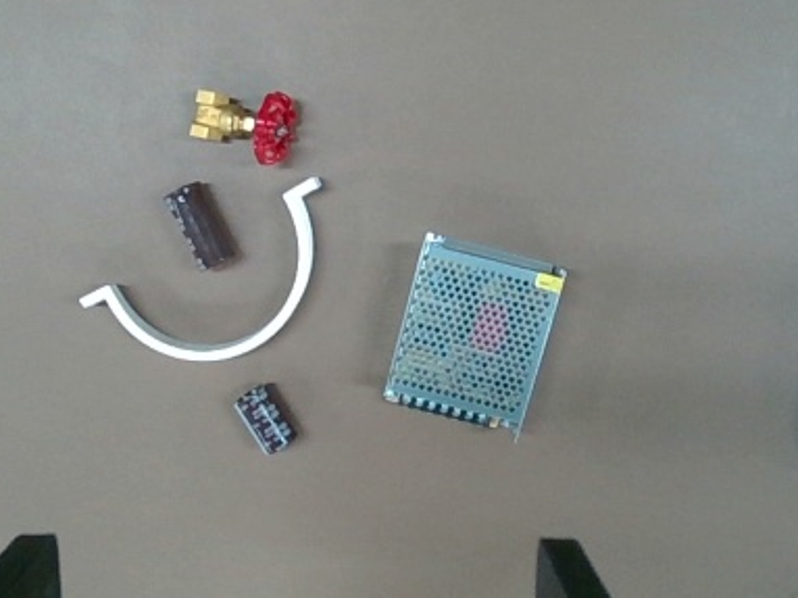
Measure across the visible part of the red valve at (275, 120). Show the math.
Real size ≈ 4.9 cm
Endpoints: (270, 162), (279, 92)
Apparent size = sqrt((279 - 270)^2 + (162 - 92)^2) = 71 px
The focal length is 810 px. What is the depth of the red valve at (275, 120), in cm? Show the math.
Distance = focal length * real size / apparent size = 810 * 4.9 / 71 = 55.9 cm
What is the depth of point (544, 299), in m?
0.564
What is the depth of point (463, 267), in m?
0.570
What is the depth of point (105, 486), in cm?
64.0
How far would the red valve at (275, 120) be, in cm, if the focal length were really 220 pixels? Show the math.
Distance = focal length * real size / apparent size = 220 * 4.9 / 71 = 15.2 cm
